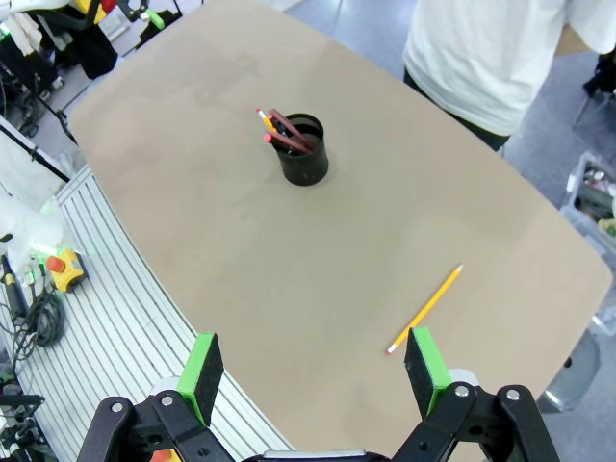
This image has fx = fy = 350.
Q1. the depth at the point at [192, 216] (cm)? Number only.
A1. 60.5

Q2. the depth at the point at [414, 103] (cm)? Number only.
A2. 62.5

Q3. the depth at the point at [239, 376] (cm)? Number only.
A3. 51.1

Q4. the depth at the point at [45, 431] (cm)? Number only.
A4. 63.1

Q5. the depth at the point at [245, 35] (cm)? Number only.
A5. 74.4

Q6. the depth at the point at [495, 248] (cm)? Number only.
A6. 52.2

